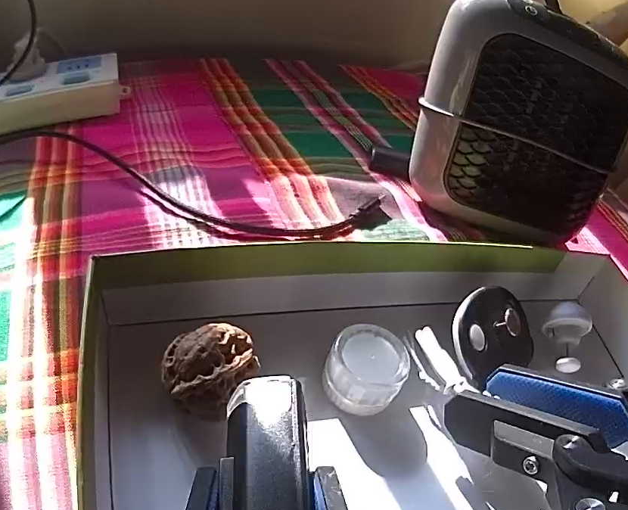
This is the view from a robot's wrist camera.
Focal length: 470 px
The surface at (341, 78) is at a depth of 418 millimeters.
The surface at (341, 78) and the surface at (46, 355) sit about 361 millimeters from each other.
The photo places the surface at (287, 262) at a depth of 161 millimeters.
The surface at (92, 471) lies at roughly 96 millimeters from the camera.
Taking depth into account, the surface at (287, 262) and the surface at (479, 492) are 104 millimeters apart.
The distance from the camera to the surface at (46, 355) comes out to 144 millimeters.
The depth at the surface at (479, 492) is 137 millimeters.
The distance from the camera to the surface at (10, 243) comes out to 183 millimeters.
